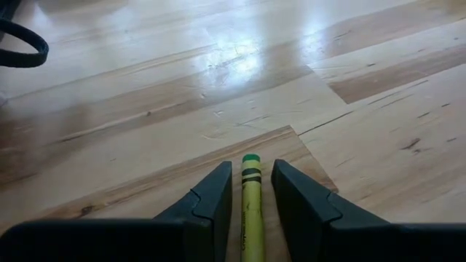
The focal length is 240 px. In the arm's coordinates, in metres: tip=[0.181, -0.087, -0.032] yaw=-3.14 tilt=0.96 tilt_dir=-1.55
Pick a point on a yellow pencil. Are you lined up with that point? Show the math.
Yellow pencil: pixel (251, 212)
Going straight down, the gripper lands at: (256, 174)
Offset right in the picture ≈ -0.004 m
Offset up in the picture ≈ -0.022 m
Picture right, in the arm's axes = (cos(yaw), sin(yaw)) = (cos(-3.14), sin(-3.14)) = (-1.000, -0.002)
Picture up, in the arm's axes = (-sin(yaw), cos(yaw)) = (0.002, -1.000)
Move = offset right × picture right + offset up × picture up = -0.004 × (-1.000, -0.002) + (-0.022) × (0.002, -1.000) = (0.004, 0.022) m
New position = tip + move = (0.181, -0.087) + (0.004, 0.022) = (0.185, -0.065) m
Distance to move = √(0.004² + 0.022²) = 0.022 m
Lined up (within 0.02 m)? 0.022 ≥ 0.02, so no
